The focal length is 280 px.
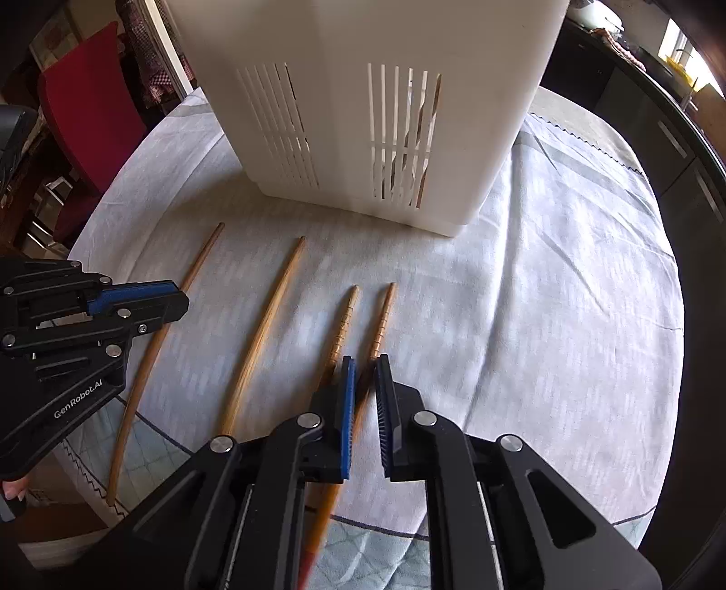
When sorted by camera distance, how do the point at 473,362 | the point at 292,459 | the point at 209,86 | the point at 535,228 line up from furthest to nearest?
the point at 535,228 > the point at 473,362 > the point at 209,86 > the point at 292,459

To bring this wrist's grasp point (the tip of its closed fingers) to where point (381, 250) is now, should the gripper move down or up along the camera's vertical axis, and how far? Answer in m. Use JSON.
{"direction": "up", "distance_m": 0.063}

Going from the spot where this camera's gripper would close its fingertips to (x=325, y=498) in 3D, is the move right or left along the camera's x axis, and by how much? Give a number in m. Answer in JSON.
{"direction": "left", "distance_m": 0.018}

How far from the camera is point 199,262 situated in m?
0.153

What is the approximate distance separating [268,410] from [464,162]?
0.460ft

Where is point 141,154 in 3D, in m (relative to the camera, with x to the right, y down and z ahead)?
(-0.248, -0.164, 0.210)

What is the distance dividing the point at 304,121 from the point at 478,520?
140 mm

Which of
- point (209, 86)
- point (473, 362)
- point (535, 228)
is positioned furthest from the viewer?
point (535, 228)

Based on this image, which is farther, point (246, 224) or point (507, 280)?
point (246, 224)

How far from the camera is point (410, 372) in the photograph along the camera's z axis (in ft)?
0.418

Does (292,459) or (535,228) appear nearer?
(292,459)

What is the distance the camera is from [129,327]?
0.095 metres

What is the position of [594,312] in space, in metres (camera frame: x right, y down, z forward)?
(0.147, 0.008, 0.130)

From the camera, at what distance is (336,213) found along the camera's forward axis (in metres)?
0.158

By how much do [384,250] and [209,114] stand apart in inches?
10.10

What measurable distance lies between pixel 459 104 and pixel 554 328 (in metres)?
0.125

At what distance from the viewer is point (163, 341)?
0.138 meters

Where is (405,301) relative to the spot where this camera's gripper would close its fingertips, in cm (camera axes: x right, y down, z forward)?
(2.1, -3.6, 1.0)

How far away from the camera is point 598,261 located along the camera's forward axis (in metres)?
0.141

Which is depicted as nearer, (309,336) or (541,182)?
(309,336)

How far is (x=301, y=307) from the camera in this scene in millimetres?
141

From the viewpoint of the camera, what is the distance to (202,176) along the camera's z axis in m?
0.181

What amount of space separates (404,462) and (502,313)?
0.328 ft

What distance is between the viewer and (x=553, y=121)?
0.194 meters

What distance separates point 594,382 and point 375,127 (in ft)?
0.577

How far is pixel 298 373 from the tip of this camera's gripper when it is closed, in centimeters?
3.1

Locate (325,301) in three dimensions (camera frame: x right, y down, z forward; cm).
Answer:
(-1.8, 0.1, 14.1)
